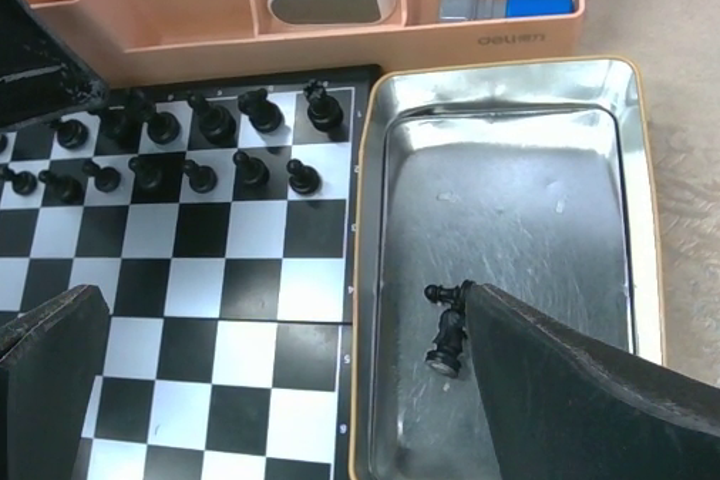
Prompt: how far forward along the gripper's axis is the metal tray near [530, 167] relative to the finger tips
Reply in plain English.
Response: 134mm in the pointing direction.

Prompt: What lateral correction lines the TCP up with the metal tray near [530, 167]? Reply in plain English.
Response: Looks like 120mm to the right.

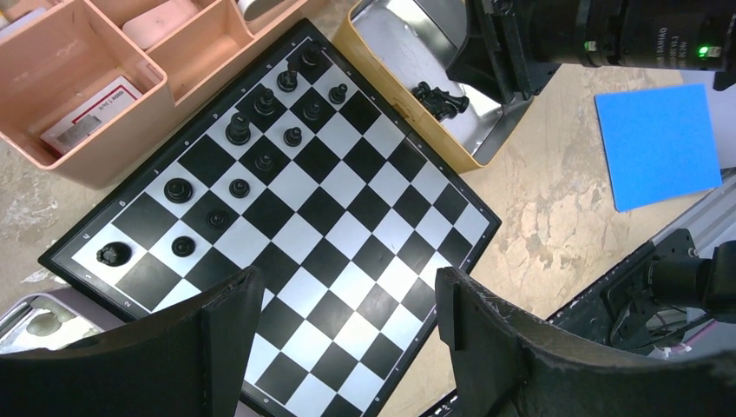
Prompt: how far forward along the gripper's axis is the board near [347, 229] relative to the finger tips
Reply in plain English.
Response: 131mm in the pointing direction.

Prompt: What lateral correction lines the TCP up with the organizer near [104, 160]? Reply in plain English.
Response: Looks like 167mm to the left.

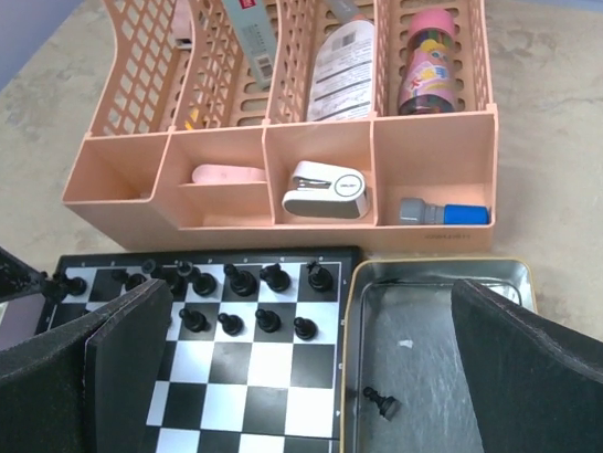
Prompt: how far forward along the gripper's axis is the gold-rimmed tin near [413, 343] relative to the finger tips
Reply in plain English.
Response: 76mm in the pointing direction.

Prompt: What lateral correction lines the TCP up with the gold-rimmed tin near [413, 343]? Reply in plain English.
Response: Looks like 73mm to the right.

